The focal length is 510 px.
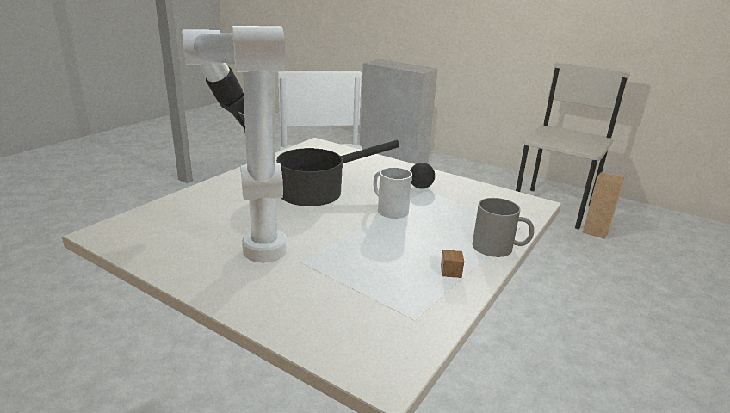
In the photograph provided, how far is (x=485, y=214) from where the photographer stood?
107.4cm

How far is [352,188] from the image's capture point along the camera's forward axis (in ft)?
4.567

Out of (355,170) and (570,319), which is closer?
(355,170)

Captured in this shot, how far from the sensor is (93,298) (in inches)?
86.88

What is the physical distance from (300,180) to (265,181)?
0.910 ft

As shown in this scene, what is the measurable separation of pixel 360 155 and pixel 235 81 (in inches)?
14.91

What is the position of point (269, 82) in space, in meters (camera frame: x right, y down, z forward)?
(-0.157, -0.204, 0.835)

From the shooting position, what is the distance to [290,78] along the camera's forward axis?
2545mm

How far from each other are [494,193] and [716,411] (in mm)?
1221

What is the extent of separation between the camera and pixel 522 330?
2139 mm

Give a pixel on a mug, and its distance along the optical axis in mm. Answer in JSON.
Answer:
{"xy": [498, 228], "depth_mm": 1071}

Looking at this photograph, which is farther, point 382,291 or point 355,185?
point 355,185

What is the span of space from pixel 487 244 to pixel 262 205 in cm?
48.2

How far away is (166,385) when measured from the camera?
5.867ft

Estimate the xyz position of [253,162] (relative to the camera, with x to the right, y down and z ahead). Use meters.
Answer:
(-0.206, -0.082, 0.943)

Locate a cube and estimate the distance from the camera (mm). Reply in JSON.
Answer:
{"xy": [452, 263], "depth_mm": 1009}

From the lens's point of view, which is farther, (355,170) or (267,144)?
(355,170)

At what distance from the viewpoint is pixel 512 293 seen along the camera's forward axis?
237.5 cm

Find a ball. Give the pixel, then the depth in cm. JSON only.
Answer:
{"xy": [422, 175], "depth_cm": 136.5}

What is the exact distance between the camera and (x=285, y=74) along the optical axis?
253.1 centimetres
